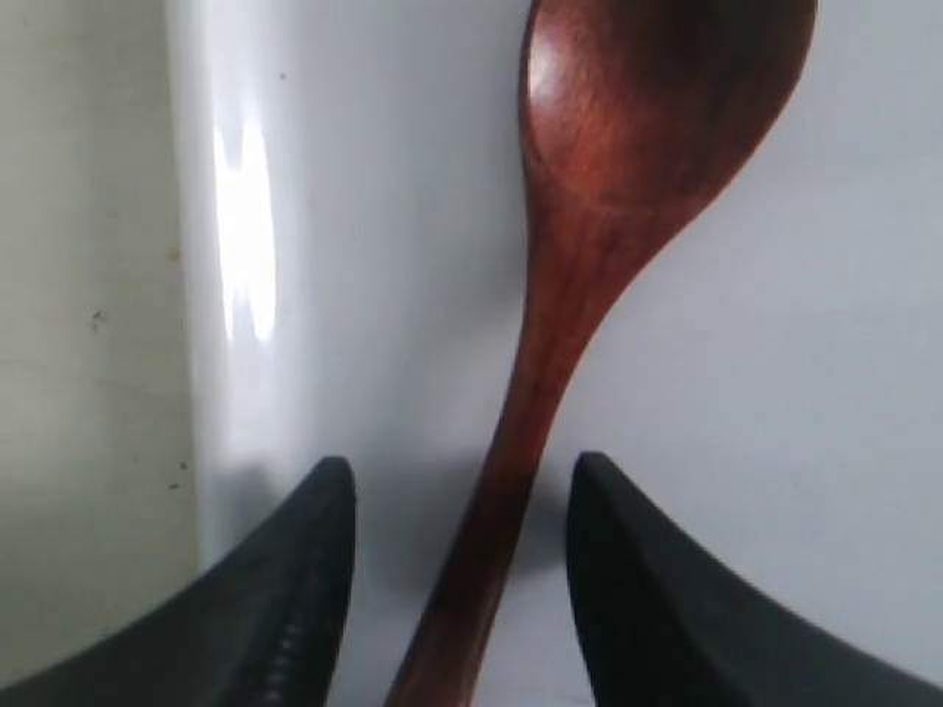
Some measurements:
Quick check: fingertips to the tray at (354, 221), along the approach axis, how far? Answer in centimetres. Around 2.9 centimetres.
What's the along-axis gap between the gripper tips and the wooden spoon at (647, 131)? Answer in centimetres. Around 2.0 centimetres.
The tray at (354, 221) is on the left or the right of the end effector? Left.
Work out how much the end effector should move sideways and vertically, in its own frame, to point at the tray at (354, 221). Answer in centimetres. 2.0 centimetres left and 4.3 centimetres up.
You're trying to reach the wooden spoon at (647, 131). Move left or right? Right.
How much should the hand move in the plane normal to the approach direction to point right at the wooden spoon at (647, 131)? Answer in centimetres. 3.0 centimetres right and 6.0 centimetres up.
